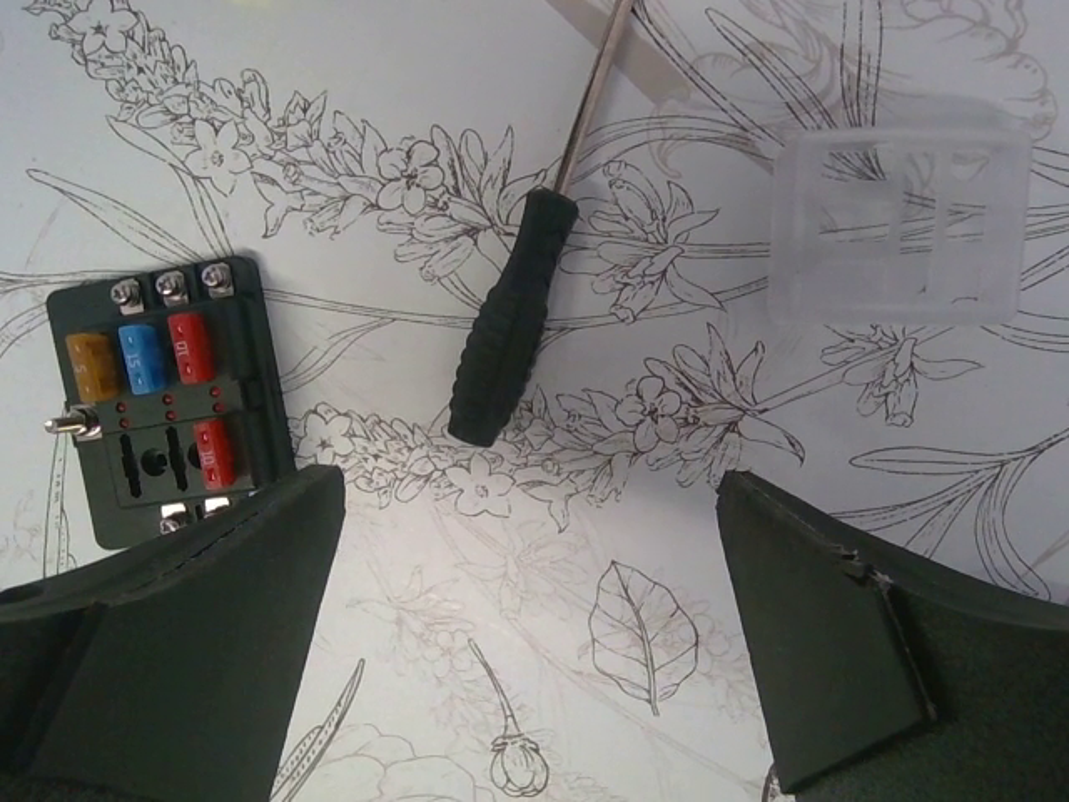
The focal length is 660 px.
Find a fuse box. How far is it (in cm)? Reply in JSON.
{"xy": [172, 418], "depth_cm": 19.0}
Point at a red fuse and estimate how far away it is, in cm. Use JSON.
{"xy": [191, 341], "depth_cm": 17.8}
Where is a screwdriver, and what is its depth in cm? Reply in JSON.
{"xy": [510, 321], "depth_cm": 18.2}
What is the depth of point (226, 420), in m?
0.188
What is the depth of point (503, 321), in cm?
18.2
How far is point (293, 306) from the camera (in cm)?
20.4
